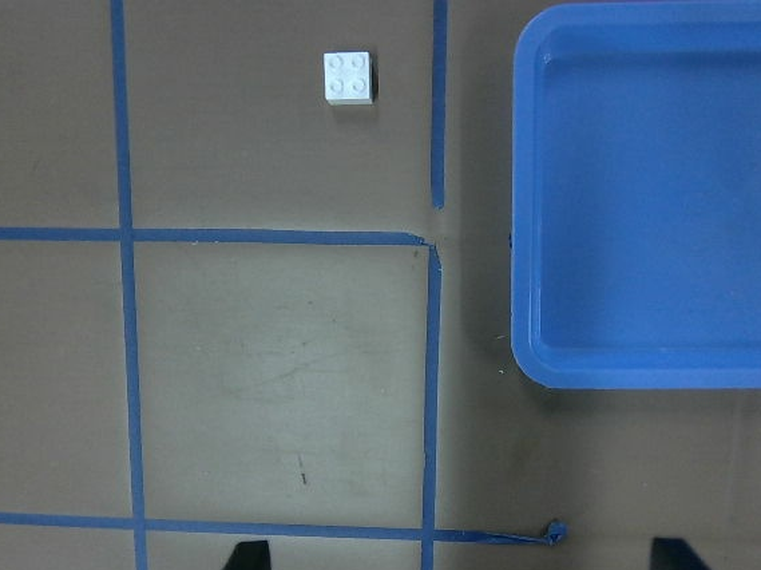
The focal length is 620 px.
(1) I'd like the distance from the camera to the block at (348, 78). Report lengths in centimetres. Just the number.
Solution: 45
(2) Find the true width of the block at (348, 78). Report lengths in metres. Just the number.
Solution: 0.04
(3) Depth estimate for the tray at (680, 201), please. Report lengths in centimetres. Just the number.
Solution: 46
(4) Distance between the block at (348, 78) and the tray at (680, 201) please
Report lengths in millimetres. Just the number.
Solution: 260
